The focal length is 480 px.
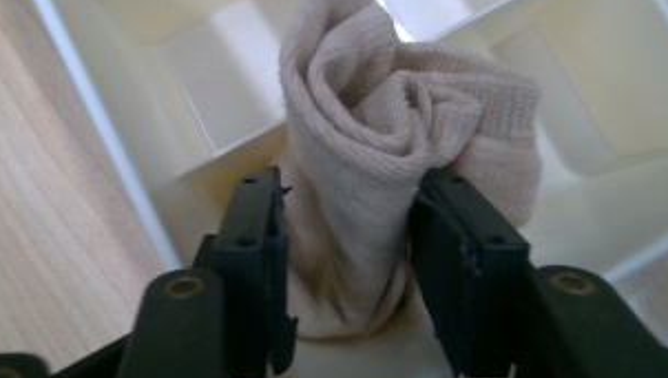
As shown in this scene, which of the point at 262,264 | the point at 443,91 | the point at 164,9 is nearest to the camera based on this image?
the point at 262,264

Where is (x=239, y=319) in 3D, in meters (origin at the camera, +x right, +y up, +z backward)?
(-0.014, -0.019, -0.069)

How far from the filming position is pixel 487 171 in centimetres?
9.9

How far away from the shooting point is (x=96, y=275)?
15.7 centimetres

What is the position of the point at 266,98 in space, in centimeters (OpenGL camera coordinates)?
(-2.3, 3.1, -16.2)

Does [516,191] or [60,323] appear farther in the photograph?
[60,323]

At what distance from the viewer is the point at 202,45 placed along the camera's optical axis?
0.162m

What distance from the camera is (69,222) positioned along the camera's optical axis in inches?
6.22

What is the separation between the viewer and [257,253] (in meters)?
0.067

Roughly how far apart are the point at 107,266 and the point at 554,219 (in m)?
0.148

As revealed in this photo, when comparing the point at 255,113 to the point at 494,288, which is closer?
the point at 494,288

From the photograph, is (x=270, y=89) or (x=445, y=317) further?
(x=270, y=89)

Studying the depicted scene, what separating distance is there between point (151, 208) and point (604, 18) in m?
0.135

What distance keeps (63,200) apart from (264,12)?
0.311 feet

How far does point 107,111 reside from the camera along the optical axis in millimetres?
87

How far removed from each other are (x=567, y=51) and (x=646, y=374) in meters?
0.135

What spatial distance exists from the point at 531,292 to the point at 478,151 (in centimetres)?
3.8

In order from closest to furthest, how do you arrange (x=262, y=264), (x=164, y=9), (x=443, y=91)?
(x=262, y=264), (x=443, y=91), (x=164, y=9)

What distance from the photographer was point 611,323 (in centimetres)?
6.0

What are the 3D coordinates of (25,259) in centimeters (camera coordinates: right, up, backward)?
(-10.4, -2.4, -15.6)

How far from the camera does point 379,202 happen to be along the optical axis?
0.286 feet

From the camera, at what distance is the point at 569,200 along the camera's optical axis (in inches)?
6.39

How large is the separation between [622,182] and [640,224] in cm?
4.8
